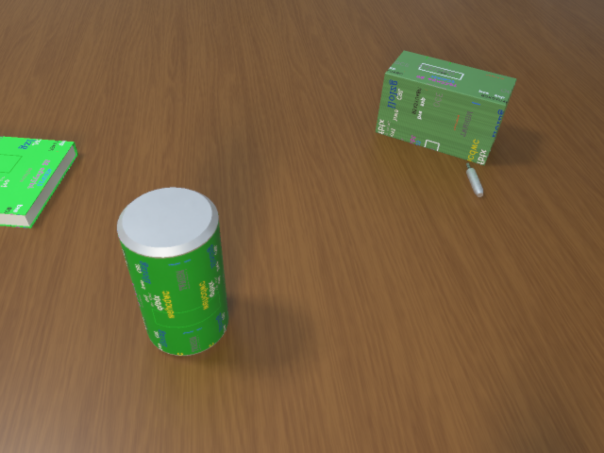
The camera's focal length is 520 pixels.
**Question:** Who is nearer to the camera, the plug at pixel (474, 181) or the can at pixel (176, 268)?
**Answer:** The can

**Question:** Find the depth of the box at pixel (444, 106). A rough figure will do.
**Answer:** Approx. 0.57m

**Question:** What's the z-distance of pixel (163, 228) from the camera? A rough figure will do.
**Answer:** Approx. 0.33m

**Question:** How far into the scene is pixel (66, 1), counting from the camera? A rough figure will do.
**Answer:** Approx. 0.88m

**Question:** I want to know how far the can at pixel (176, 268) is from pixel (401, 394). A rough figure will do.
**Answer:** Approx. 0.19m

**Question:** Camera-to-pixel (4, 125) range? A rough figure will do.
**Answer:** Approx. 0.62m

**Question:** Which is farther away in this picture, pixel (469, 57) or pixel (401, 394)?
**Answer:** Pixel (469, 57)

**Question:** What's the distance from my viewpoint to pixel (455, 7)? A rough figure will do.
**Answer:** Approx. 0.93m

